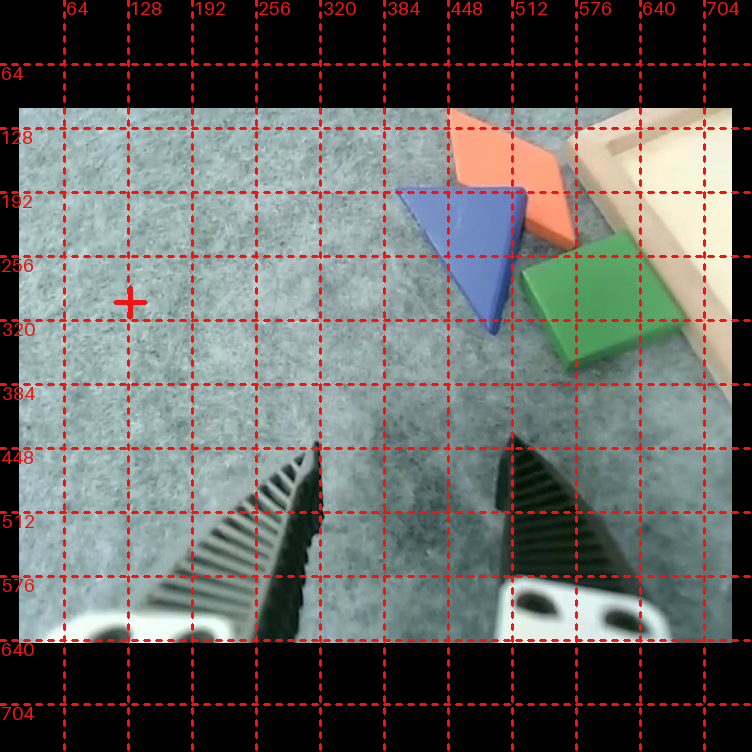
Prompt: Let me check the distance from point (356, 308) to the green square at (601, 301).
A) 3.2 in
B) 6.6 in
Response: A) 3.2 in

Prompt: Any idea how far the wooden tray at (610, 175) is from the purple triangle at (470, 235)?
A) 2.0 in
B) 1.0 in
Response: A) 2.0 in

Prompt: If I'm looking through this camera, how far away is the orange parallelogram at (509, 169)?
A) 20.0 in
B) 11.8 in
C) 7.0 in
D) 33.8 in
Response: C) 7.0 in

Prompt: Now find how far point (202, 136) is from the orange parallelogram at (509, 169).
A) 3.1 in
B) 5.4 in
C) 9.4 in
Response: B) 5.4 in

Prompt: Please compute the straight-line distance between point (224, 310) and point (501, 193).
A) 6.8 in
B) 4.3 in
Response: B) 4.3 in

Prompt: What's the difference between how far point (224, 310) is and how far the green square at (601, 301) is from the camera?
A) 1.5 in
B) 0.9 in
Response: A) 1.5 in

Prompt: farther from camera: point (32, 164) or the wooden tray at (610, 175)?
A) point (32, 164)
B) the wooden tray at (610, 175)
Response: A) point (32, 164)

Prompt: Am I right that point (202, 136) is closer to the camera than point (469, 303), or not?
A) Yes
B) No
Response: B) No

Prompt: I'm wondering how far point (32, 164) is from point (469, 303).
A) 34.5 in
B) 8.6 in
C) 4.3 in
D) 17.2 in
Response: B) 8.6 in

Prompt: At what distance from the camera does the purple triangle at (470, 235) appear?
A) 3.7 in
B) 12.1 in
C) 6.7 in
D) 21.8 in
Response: C) 6.7 in

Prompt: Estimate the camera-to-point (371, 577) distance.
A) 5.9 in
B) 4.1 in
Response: A) 5.9 in

